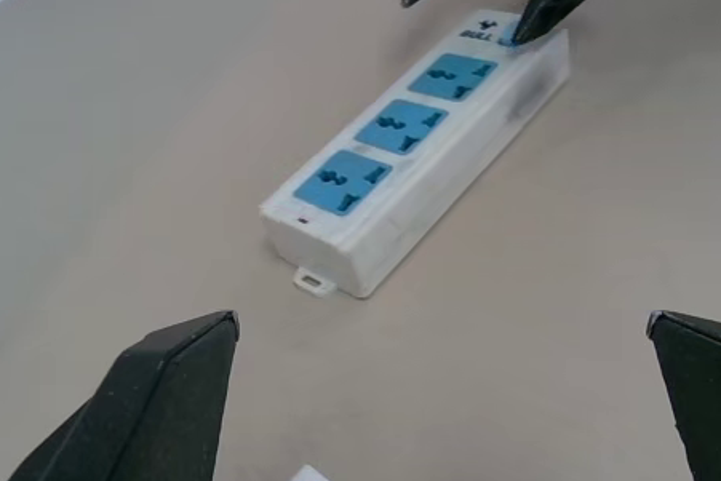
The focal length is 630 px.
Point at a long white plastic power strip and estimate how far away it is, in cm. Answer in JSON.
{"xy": [370, 195], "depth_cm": 26.6}
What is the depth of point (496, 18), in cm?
32.1
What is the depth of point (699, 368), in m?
0.088
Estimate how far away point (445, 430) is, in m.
0.224
